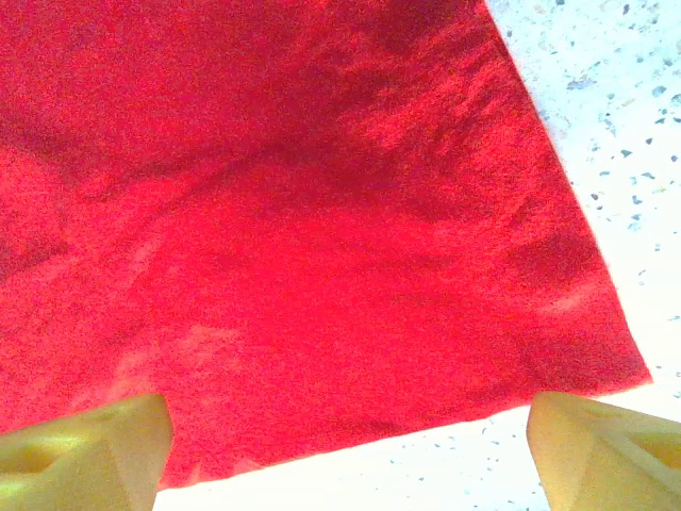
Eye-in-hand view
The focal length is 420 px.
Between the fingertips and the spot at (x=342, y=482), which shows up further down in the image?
the spot at (x=342, y=482)
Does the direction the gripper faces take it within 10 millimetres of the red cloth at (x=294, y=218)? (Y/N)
N
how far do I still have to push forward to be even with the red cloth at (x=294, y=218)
~0.077 metres
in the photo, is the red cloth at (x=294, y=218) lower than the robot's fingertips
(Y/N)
N
